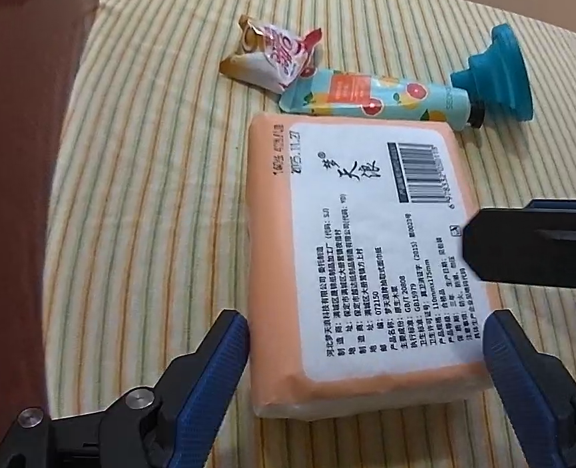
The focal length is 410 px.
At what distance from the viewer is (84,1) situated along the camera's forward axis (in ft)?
0.696

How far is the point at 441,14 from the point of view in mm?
275

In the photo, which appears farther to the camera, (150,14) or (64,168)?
(150,14)

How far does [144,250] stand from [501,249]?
0.453 ft

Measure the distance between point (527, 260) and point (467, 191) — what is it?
0.208ft

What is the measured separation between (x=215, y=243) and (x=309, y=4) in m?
0.192

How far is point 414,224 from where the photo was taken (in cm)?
13.4

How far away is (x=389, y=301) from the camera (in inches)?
4.77

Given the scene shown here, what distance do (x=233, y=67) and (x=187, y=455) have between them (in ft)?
0.634

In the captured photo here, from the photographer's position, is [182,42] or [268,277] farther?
[182,42]

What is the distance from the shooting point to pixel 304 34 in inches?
9.62

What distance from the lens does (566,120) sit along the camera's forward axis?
23.3 centimetres

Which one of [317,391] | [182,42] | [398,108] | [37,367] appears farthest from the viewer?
[182,42]

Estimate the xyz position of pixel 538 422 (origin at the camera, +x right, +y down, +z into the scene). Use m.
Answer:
(0.050, 0.041, 0.068)

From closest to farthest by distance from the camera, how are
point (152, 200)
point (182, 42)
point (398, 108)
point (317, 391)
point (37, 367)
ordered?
point (317, 391), point (37, 367), point (152, 200), point (398, 108), point (182, 42)

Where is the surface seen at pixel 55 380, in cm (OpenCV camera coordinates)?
(-9.7, 5.9, 14.0)

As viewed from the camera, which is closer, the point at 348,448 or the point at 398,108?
the point at 348,448

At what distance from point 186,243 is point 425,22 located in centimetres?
23.5

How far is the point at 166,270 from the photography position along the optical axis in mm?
166

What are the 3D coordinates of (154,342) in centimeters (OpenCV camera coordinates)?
(-5.4, 4.2, 15.2)

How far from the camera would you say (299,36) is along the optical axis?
0.237 m

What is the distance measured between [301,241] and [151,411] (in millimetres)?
71

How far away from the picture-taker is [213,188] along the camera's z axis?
0.186m
